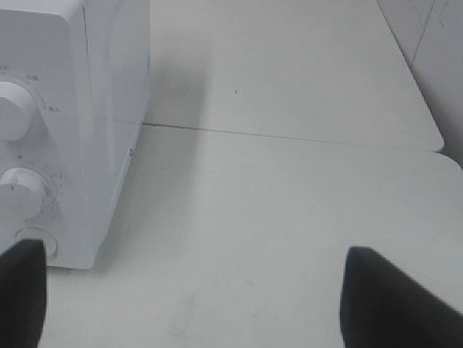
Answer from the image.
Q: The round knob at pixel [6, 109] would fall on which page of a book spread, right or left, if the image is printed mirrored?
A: right
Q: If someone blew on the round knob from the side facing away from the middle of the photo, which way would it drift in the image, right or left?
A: right
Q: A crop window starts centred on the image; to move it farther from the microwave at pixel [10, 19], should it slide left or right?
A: right
